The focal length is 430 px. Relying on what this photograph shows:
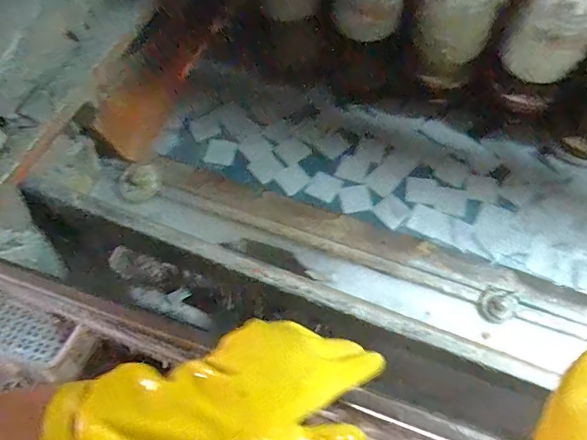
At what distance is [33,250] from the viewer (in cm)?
68.9

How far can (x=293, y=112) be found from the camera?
0.765 metres

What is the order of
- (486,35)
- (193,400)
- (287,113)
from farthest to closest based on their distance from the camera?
(287,113) → (486,35) → (193,400)

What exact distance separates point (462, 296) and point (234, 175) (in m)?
0.414

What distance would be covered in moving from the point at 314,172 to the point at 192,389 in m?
0.456

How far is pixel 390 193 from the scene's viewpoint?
0.686 metres

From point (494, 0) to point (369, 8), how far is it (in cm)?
16.7

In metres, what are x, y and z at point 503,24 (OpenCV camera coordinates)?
(0.286, -0.267, 0.574)

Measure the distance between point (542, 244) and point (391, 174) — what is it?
25.3 centimetres

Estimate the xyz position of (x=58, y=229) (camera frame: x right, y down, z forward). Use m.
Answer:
(-0.360, 0.015, 0.689)

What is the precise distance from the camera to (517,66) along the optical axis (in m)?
0.592

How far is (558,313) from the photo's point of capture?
0.591 m

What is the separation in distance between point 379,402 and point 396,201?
38.3 centimetres

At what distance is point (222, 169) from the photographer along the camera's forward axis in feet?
2.479

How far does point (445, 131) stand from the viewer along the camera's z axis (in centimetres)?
70.6

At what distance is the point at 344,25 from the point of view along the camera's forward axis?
648mm

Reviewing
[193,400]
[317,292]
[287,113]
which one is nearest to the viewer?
[193,400]

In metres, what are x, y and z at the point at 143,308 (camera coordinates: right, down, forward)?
(-0.336, 0.200, 0.999)

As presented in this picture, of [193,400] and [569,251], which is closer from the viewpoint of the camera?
[193,400]

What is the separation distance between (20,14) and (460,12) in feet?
1.814

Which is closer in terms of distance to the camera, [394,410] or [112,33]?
[394,410]

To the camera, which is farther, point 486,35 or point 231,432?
point 486,35

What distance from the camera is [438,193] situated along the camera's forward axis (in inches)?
26.85
